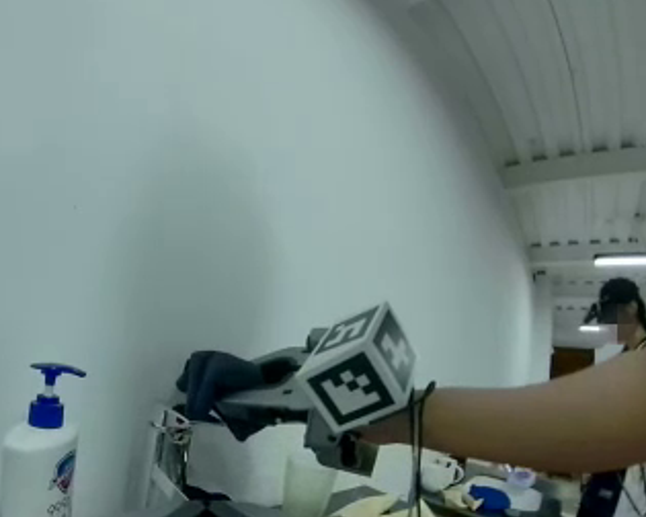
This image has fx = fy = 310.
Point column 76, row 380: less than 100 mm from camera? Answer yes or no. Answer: No
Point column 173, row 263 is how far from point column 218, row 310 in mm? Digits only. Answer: 91
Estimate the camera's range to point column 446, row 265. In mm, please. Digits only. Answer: 1123
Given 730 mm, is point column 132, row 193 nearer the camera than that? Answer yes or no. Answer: Yes
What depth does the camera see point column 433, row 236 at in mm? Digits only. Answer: 1064
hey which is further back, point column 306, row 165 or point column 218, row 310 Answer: point column 306, row 165
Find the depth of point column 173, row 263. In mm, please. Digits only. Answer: 365
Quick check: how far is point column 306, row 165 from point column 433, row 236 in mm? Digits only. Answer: 598
